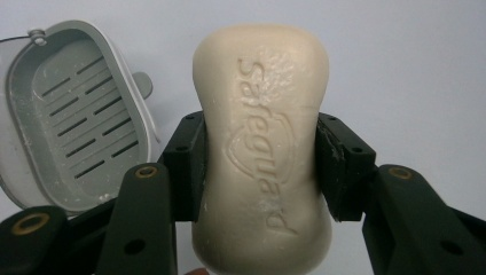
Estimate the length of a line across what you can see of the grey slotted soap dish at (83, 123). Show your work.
True size ≈ 9.5 cm
Opposite edges: (10, 115), (150, 118)
Size in pixels = √((150 - 10)² + (118 - 115)²) = 140 px
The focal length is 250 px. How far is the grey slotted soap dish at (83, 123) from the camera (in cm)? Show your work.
Depth = focal length × true size / size in pixels = 250 × 9.5 / 140 = 17.0 cm
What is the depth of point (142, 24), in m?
0.22
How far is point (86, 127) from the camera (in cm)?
17.0
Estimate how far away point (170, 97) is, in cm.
20.8
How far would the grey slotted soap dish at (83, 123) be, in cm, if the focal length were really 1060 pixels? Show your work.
Depth = focal length × true size / size in pixels = 1060 × 9.5 / 140 = 71.9 cm
